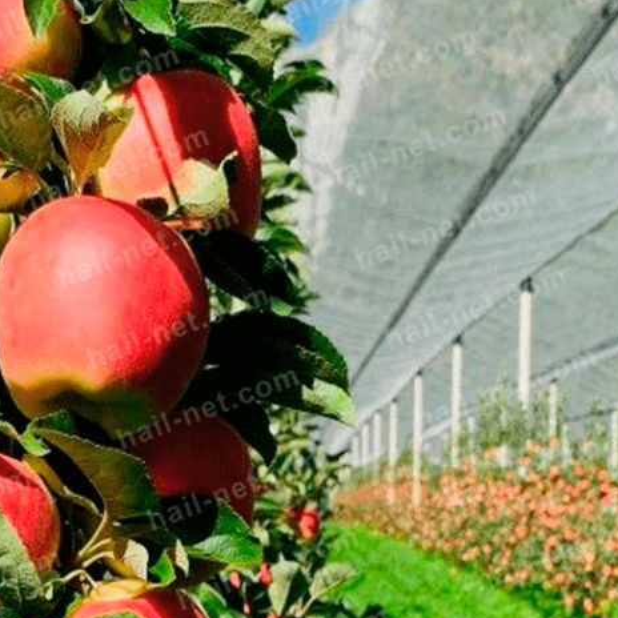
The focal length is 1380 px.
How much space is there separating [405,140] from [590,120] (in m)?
1.25

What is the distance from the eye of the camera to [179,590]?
1.02 meters

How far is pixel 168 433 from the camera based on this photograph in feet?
3.37

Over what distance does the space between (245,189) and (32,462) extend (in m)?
0.25

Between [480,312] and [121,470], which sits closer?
[121,470]

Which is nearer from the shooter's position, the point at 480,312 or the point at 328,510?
the point at 328,510

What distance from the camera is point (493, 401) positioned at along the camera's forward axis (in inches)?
560

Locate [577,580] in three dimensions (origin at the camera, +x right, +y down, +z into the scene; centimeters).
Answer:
(187, 189, 956)

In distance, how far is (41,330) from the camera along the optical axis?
34.4 inches

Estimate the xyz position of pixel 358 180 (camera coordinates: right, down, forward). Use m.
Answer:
(0.34, -0.88, 9.39)

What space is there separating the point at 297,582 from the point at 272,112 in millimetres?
1954

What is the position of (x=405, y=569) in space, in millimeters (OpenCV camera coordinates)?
(986, 2660, 14045)

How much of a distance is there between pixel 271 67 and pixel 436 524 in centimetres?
1472

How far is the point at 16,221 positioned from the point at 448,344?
1806 centimetres

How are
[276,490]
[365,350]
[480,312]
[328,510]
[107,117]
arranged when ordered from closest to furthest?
[107,117] → [276,490] → [328,510] → [480,312] → [365,350]

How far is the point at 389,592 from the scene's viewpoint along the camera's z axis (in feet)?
38.7

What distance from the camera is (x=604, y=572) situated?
8.93 m

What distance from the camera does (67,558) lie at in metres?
1.02

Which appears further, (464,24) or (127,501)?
(464,24)

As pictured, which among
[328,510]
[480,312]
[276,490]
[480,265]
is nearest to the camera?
[276,490]

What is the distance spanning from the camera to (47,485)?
98 cm

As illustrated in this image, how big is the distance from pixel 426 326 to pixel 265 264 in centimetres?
1565

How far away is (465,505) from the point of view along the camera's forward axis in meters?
13.5
